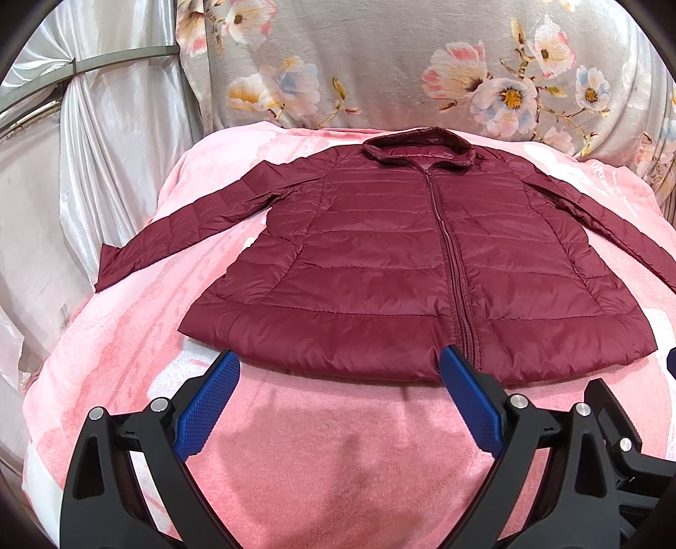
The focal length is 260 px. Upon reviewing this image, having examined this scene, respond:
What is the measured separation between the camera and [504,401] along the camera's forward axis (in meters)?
0.065

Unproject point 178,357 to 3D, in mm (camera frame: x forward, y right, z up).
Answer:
(229, -169, -89)

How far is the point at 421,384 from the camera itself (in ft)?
0.596

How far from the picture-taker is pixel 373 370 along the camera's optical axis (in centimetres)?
17.5

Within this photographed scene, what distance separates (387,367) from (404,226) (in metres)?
0.194

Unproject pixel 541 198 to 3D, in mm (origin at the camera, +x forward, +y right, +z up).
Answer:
(334, 355, 131)

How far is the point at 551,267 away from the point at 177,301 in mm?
459

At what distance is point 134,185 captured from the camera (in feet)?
1.466

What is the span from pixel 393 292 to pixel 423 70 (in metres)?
0.592

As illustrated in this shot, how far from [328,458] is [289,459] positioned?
29 millimetres

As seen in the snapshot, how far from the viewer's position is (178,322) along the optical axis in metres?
0.264

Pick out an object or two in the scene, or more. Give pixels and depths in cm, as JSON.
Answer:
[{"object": "floral grey cover", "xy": [402, 71], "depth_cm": 48.4}, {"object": "pink blanket", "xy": [320, 455], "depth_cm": 15.2}, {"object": "maroon quilted jacket", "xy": [392, 257], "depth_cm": 26.8}]

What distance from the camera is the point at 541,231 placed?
0.899ft

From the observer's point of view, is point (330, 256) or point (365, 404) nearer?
point (365, 404)

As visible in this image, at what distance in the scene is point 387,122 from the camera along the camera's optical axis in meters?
0.630

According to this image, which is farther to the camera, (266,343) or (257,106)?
(257,106)

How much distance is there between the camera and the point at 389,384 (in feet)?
0.613

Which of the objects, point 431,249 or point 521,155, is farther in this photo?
point 521,155
